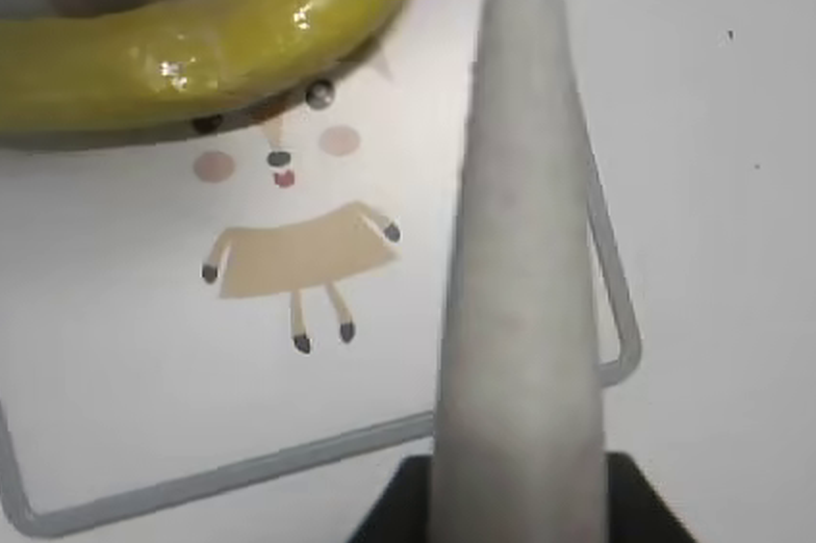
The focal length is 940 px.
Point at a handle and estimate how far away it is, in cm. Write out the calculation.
Pixel: (522, 351)
Endpoints: (441, 362), (595, 362)
Span in pixels = 595 - 441 = 154 px
Real span ≈ 1.7 cm
Distance from the camera = focal length * real span / span in pixels = 940 * 1.7 / 154 = 10.4 cm
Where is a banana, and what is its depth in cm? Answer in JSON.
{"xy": [181, 33], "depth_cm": 29.4}
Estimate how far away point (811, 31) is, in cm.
35.9
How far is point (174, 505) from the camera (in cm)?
32.5
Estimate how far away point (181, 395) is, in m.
0.322
